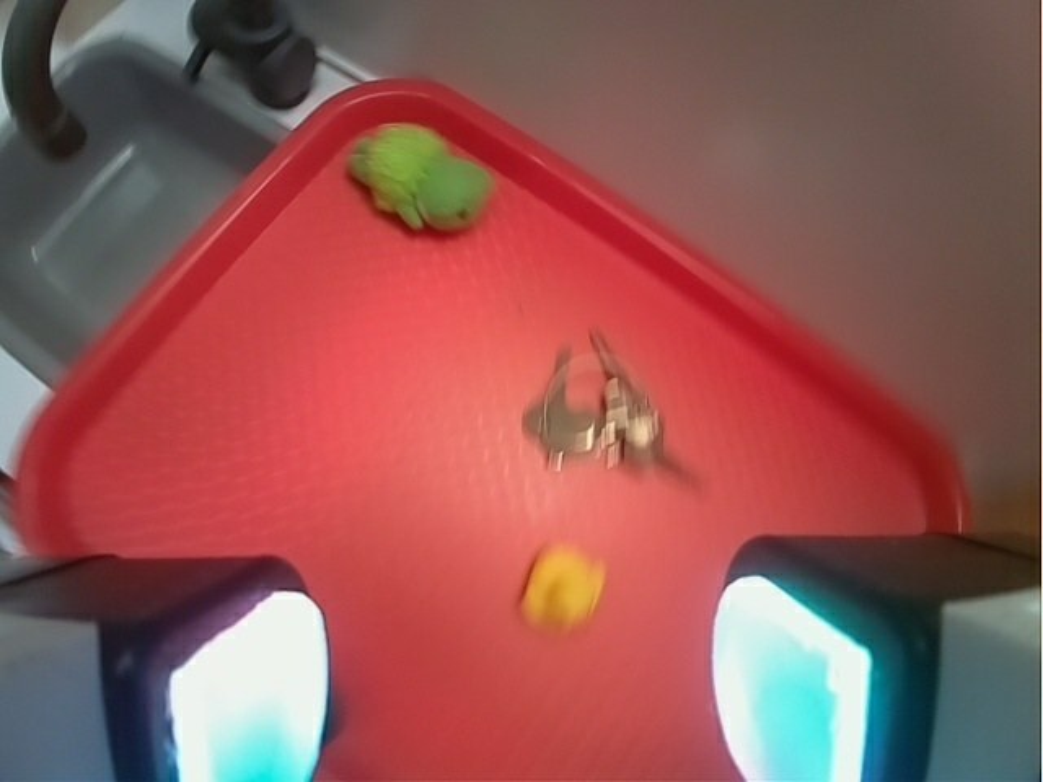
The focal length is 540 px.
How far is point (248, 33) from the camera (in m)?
0.27
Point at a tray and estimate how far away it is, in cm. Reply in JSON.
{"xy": [310, 395], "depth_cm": 25.7}
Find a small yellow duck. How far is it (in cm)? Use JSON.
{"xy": [566, 582], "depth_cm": 23.7}
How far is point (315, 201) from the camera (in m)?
0.28
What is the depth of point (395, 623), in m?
0.24
